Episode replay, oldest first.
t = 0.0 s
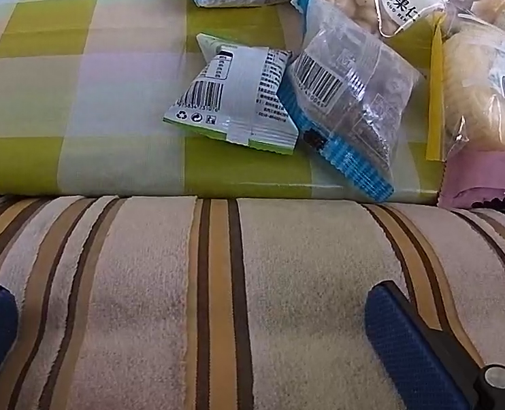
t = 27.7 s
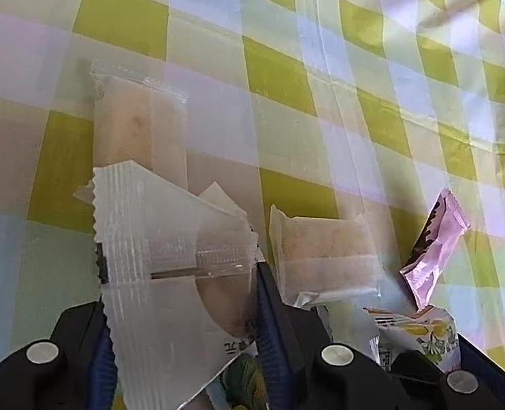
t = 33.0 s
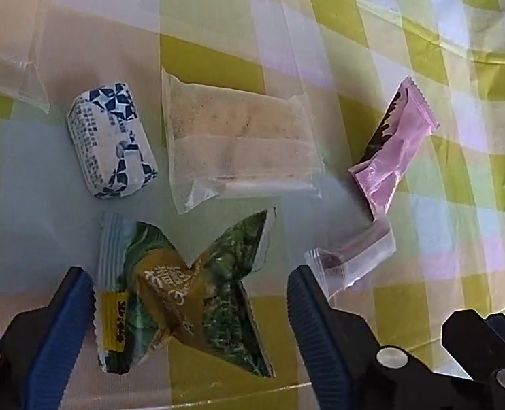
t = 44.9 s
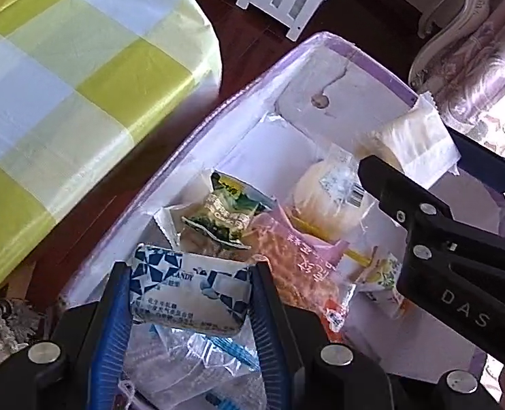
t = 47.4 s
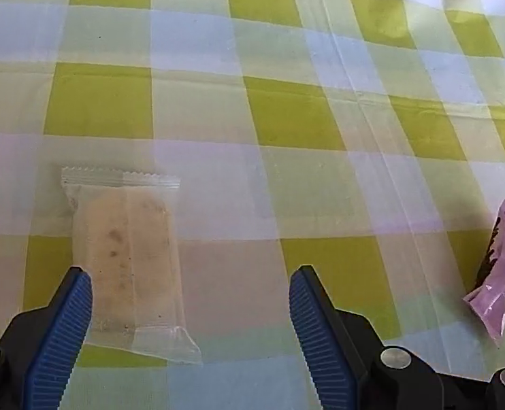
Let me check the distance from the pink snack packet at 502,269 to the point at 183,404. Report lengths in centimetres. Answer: 18.0
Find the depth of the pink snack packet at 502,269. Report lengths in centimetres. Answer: 20.5
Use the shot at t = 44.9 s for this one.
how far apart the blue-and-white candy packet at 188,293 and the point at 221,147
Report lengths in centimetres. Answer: 22.7
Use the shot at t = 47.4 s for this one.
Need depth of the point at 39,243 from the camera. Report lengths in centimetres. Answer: 15.9
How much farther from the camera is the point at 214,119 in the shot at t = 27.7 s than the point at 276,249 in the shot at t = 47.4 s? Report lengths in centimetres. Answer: 3.0
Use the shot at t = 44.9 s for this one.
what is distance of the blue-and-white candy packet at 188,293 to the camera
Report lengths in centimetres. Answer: 11.4
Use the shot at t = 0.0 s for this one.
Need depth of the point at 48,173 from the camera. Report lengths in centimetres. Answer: 17.1
